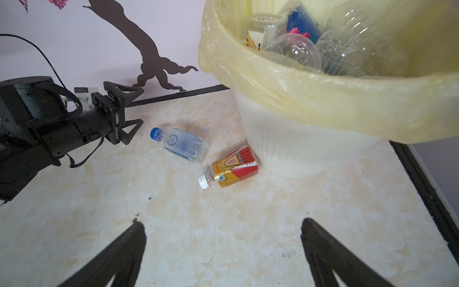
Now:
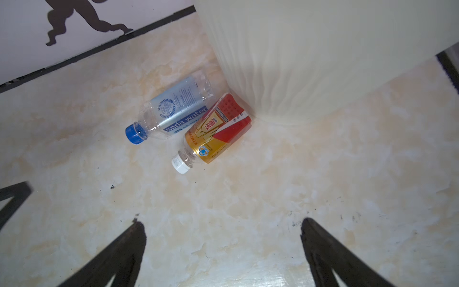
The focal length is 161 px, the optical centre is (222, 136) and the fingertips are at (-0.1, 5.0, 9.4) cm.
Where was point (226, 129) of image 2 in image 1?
[240, 168]
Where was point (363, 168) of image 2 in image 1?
[339, 220]
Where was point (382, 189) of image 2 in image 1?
[353, 240]
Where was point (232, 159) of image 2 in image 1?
[242, 194]
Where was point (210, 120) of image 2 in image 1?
[231, 159]
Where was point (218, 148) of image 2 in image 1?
[231, 179]
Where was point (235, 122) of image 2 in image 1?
[247, 166]
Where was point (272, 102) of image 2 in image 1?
[273, 159]
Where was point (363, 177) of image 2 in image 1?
[339, 227]
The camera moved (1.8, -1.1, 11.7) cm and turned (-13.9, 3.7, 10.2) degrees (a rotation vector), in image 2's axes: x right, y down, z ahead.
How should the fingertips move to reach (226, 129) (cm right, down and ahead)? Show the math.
Same point in image 1: (240, 168)
Lens distortion: small
Corrected for the turn = (240, 168) rotated by (13.9, -3.7, -10.2) degrees = (231, 126)
Parallax in x = 231 - 226 = 5 px, too small to triangulate
Estimated depth ~ 22.3 cm
Right of the camera = (x - centre x) * depth / focal length = (226 - 222) * 22.3 / 161 = 0.6 cm
Down from the camera = (y - centre y) * depth / focal length = (129 - 136) * 22.3 / 161 = -1.0 cm
From the fingertips = (right, down, depth) - fingertips = (0.6, -1.0, 22.3) - (-0.1, 5.0, 9.4) = (0.7, -6.0, 12.9) cm
Between the fingers? no
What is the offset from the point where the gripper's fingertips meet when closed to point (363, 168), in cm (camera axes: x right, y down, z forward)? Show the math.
Same point in image 1: (339, 220)
Lens distortion: small
Corrected for the turn = (339, 220) rotated by (13.9, -3.7, -10.2) degrees = (324, 155)
Parallax in x = 324 - 363 = -39 px
Pixels from centre = 324 - 222 = 102 px
Depth = (focal length * move right - pixels from centre * move ahead) / parallax = (161 * 1.8 - 102 * 11.7) / (-39) = (289.8 - 1193.4) / (-39) = -903.6 / (-39) = 23.2 cm
Right of the camera ~ 20.4 cm
Down from the camera ~ 4.3 cm
From the fingertips = (right, down, depth) - fingertips = (20.4, 4.3, 23.2) - (-0.1, 5.0, 9.4) = (20.5, -0.7, 13.8) cm
Between the fingers? no
